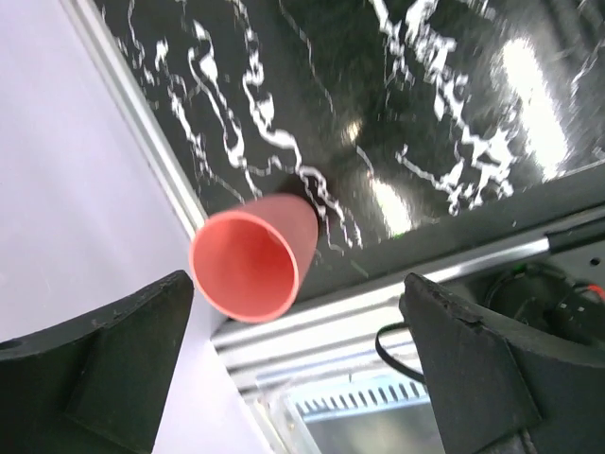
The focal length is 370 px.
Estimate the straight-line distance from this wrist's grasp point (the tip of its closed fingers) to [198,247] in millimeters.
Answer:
125

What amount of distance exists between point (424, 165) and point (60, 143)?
30.2cm

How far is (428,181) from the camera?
0.966 ft

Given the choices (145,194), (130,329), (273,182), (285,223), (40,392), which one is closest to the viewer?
(40,392)

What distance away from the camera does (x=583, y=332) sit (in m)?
0.18

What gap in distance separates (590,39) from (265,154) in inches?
9.63

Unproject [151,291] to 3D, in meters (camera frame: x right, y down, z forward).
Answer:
(-0.047, 0.019, 0.113)

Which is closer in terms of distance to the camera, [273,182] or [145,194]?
[273,182]

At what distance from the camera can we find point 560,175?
0.878 feet

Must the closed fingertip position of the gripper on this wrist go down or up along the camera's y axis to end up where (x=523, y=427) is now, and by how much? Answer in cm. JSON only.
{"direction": "down", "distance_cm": 2.0}

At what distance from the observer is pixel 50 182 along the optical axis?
293mm

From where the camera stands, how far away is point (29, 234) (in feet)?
0.89

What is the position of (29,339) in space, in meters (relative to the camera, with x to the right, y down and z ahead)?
(-0.058, 0.023, 0.077)

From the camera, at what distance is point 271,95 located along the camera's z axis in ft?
1.01

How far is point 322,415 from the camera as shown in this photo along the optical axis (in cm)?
40.1

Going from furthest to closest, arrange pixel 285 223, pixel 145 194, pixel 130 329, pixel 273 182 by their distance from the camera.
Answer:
1. pixel 145 194
2. pixel 273 182
3. pixel 285 223
4. pixel 130 329

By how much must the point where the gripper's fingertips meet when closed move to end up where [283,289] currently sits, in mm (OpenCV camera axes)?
(-13, 23, 113)

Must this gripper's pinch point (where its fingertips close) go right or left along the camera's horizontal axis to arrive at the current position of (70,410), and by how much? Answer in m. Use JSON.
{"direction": "left", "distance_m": 0.043}

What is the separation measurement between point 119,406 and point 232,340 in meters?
0.33

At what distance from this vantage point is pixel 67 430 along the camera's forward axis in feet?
0.23

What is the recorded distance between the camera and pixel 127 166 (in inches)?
13.93

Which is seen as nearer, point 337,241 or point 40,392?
point 40,392

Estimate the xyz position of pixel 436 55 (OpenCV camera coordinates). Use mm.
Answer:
(96, -127, 265)

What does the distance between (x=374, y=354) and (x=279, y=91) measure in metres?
0.26

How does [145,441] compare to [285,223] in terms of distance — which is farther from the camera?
[285,223]

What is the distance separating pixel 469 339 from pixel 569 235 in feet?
0.80

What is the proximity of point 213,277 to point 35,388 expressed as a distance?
0.21 m
